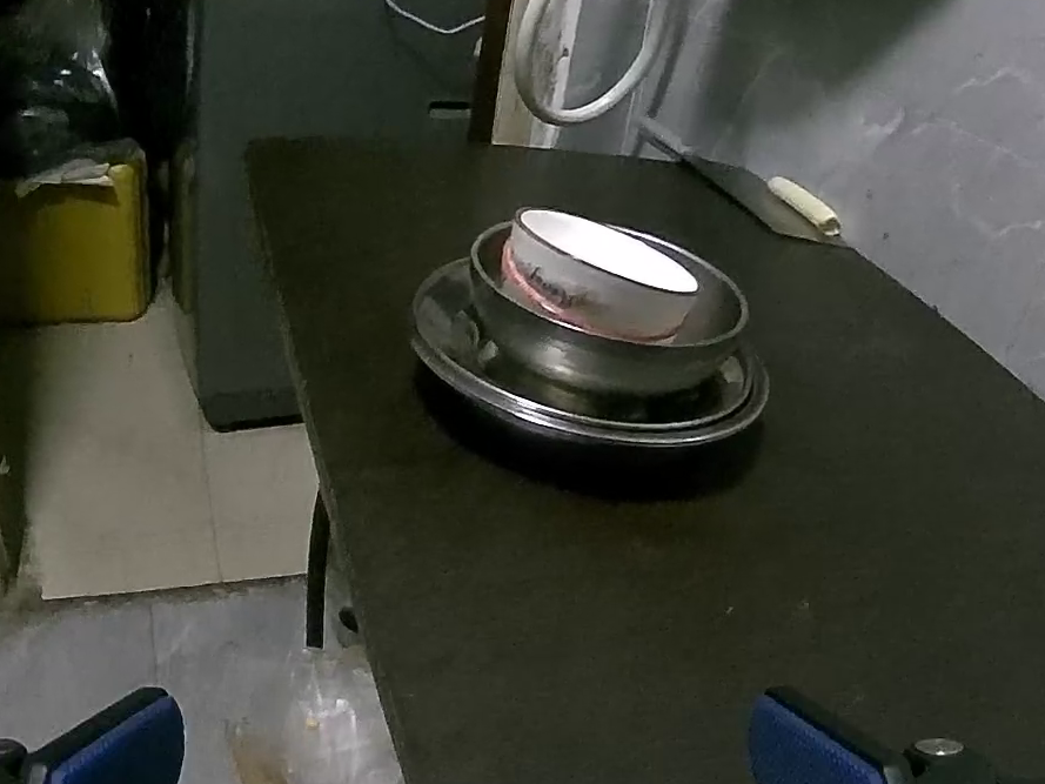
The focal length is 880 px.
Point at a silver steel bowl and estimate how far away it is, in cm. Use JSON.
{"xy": [589, 361], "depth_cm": 34.8}
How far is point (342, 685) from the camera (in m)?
0.736
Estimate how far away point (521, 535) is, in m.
0.329
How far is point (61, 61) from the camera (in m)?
1.533
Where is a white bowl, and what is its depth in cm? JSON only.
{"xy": [583, 270], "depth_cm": 34.6}
